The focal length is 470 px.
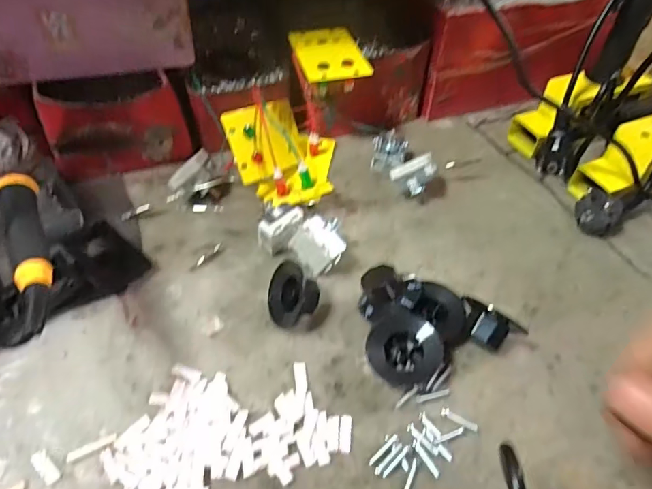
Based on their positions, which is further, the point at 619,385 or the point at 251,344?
the point at 251,344

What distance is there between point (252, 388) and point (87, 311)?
5.69 inches

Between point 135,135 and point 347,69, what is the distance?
202 millimetres

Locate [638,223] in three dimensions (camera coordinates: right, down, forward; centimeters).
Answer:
(28.0, -1.9, 42.8)

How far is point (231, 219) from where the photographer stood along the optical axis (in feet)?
1.37

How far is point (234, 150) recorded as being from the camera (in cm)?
39.2

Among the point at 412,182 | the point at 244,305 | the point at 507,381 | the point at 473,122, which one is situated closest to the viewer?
the point at 507,381

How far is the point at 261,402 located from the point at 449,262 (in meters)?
0.19

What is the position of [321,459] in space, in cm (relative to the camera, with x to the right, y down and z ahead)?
(-0.3, 12.9, 28.4)

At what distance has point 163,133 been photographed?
0.44 m

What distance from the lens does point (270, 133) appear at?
16.08 inches

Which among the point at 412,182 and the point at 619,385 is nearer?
the point at 619,385

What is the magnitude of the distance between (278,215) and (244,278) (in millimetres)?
57

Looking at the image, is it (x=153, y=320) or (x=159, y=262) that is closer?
(x=153, y=320)

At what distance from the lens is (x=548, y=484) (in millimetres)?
279

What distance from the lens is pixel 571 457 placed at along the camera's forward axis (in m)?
0.29

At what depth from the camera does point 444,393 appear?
312 mm

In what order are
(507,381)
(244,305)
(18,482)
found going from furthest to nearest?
(244,305)
(507,381)
(18,482)

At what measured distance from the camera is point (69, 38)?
0.38m

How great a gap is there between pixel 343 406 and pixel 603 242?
270mm

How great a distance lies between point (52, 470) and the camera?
0.28 m

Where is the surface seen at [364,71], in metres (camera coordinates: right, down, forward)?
(0.034, -0.156, 0.426)

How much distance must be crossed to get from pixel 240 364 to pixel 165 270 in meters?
0.11
